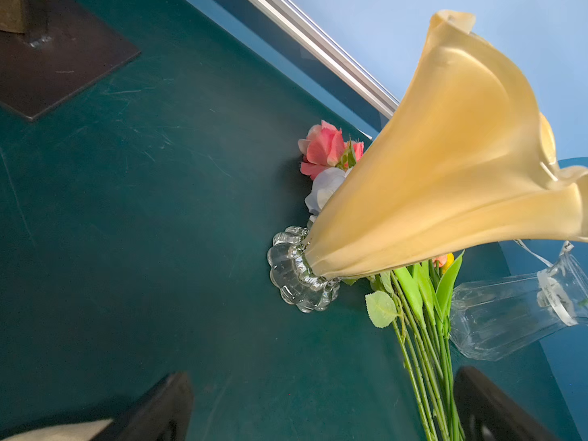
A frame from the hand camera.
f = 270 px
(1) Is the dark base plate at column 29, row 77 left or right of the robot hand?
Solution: Left
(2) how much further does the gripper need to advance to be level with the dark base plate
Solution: 0.160 m
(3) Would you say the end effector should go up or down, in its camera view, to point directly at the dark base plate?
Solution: Up
